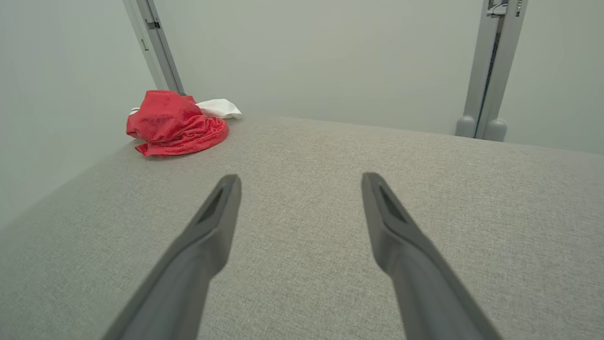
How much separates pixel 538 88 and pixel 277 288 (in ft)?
2.332

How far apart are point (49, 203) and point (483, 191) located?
0.602m

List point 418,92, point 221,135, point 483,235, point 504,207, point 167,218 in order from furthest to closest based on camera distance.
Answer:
point 418,92, point 221,135, point 167,218, point 504,207, point 483,235

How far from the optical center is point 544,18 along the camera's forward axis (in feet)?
1.921

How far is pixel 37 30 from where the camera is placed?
2.216 ft

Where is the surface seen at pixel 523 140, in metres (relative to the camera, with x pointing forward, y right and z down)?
(0.730, 0.524, -0.069)

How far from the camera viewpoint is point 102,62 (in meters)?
0.835

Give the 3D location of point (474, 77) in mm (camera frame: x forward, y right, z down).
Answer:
(704, 397, -213)

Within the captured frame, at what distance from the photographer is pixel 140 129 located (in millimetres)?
464

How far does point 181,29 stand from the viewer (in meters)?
0.987

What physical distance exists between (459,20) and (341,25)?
0.879 ft

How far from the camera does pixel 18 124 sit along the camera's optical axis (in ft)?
2.227

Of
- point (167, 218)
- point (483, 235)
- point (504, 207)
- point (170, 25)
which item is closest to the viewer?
point (483, 235)

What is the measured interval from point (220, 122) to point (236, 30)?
499 millimetres

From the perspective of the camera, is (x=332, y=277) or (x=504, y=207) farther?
(x=504, y=207)

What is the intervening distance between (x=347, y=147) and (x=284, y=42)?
21.03 inches

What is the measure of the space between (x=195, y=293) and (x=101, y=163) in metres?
0.568

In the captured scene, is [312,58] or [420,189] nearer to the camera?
[420,189]

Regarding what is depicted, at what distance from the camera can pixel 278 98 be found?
979 millimetres

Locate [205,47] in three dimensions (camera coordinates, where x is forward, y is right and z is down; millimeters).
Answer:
(989, -321, -408)

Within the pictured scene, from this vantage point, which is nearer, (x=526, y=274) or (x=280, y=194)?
(x=526, y=274)

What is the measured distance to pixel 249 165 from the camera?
0.442m

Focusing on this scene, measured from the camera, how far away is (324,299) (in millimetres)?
267
